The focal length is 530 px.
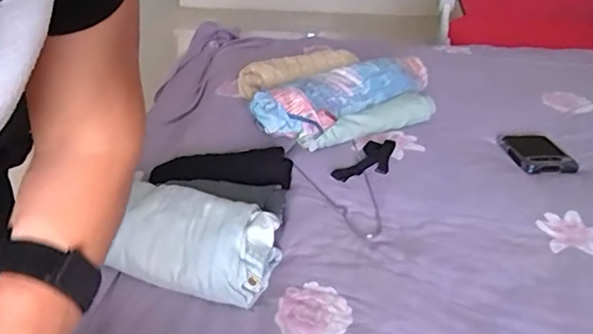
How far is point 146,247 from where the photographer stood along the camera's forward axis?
611mm

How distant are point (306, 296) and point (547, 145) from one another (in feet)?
1.682

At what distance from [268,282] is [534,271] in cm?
29.8

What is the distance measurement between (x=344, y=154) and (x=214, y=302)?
14.11 inches

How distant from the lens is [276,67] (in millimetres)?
985

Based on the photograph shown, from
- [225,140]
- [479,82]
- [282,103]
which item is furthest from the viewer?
[479,82]

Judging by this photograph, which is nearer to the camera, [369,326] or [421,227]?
[369,326]

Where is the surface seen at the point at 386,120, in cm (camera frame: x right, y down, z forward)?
(14.5, -8.1, 93.3)

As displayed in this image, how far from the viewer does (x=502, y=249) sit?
703 millimetres

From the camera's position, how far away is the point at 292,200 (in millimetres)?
768

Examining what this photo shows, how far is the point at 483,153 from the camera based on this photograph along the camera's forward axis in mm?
916

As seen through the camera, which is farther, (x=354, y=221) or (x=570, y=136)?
(x=570, y=136)

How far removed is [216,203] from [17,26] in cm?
45.7

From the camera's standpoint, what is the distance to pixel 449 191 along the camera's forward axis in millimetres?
796

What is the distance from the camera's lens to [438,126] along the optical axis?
0.955 m

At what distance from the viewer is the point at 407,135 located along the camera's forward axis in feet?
3.013

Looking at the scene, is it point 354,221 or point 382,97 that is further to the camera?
point 382,97

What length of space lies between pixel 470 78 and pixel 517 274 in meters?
0.583

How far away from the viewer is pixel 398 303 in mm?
616

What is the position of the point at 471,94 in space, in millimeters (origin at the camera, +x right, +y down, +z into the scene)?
(328, -144, 1097)

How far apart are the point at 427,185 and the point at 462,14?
119.9cm

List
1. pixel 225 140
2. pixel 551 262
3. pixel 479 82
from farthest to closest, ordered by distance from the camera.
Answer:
1. pixel 479 82
2. pixel 225 140
3. pixel 551 262

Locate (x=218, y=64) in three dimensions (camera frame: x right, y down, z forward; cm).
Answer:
(-19.5, -25.3, 129.8)
